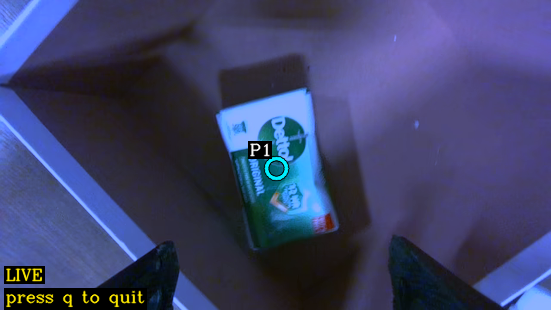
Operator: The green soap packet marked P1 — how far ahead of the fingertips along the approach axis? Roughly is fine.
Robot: 7 centimetres
